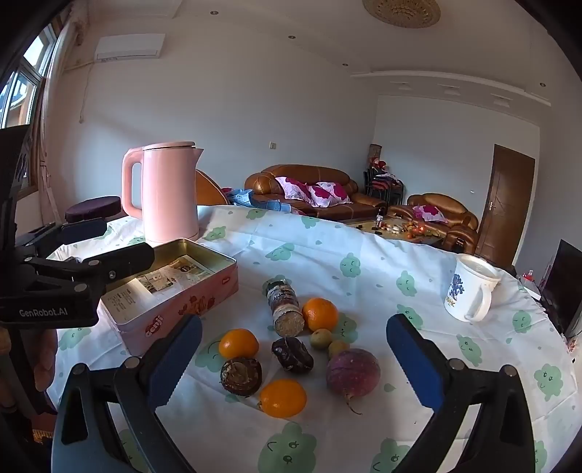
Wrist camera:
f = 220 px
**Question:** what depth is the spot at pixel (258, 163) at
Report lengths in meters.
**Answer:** 2.813

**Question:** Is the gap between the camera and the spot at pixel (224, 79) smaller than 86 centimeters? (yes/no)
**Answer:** No

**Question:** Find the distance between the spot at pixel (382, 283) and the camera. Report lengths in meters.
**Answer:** 0.401

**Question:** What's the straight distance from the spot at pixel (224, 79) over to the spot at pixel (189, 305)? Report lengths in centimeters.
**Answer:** 288.0

